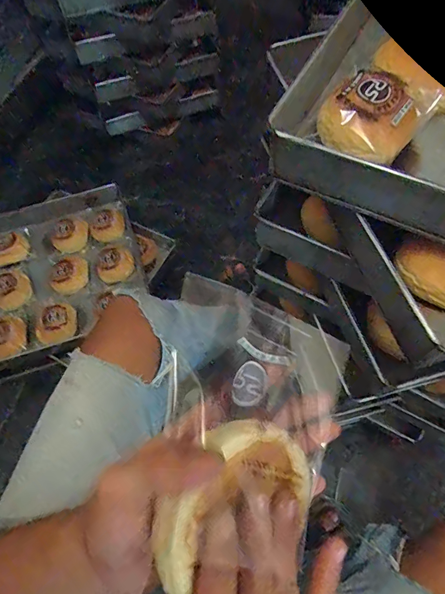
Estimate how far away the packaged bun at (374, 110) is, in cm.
35.5
